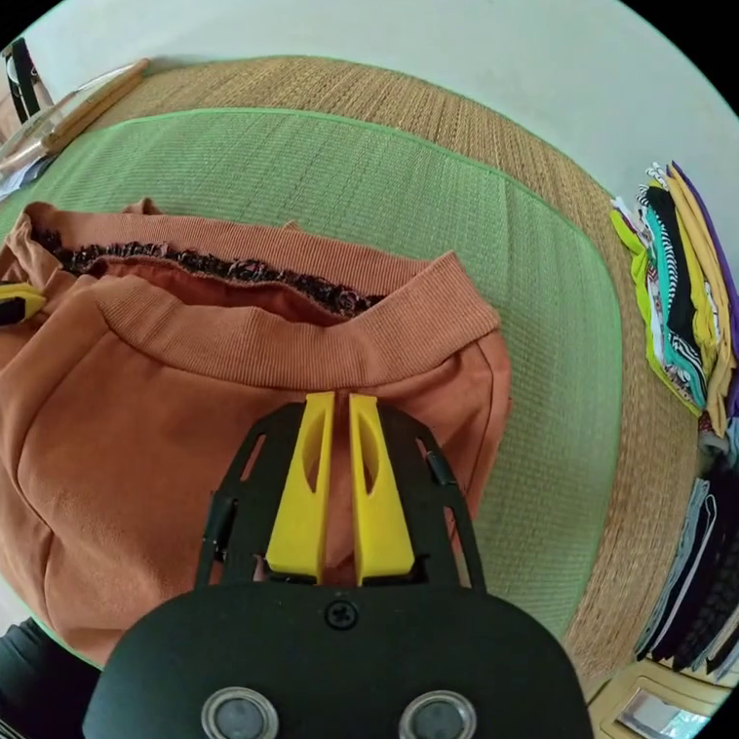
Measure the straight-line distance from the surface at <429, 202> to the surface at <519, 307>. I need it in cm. 20.5 cm.
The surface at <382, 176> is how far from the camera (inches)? 14.8 in.
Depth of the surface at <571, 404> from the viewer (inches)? 13.8 in.
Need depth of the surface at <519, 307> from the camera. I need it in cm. 36.4 cm.
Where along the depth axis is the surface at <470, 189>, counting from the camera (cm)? 40.9 cm.
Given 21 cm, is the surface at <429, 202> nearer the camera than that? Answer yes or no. No.
